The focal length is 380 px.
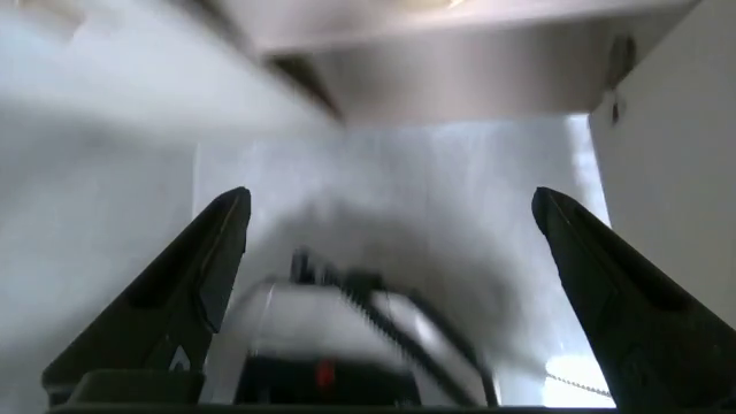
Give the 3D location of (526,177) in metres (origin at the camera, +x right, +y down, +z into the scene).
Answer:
(0.293, -0.052, 0.687)

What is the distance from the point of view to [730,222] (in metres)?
0.264

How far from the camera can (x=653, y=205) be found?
380 mm

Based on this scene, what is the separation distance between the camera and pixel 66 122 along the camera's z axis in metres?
0.592

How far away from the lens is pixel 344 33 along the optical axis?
35.4cm

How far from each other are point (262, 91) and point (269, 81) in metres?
0.036

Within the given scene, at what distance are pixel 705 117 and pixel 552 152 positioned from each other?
0.410 meters

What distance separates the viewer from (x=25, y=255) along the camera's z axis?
589mm

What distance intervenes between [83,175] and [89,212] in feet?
0.219

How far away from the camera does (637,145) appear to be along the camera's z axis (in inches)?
15.52

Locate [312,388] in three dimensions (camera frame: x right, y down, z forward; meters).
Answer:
(-0.077, 0.261, 0.535)

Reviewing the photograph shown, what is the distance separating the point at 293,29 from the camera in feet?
1.183

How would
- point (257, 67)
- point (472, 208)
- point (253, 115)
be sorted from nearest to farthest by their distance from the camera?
point (257, 67) → point (253, 115) → point (472, 208)

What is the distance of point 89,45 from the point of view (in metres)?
0.324

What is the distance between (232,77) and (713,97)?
1.356ft

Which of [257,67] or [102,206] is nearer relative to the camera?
[257,67]

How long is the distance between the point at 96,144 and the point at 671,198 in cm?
84.7

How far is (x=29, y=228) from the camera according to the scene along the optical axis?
593 mm

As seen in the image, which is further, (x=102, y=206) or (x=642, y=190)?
(x=102, y=206)

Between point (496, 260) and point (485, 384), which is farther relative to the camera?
point (496, 260)

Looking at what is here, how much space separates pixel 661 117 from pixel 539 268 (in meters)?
0.390

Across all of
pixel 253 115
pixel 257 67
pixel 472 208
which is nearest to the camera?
pixel 257 67

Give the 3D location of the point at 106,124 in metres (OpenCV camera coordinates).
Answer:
(-0.420, -0.131, 0.603)
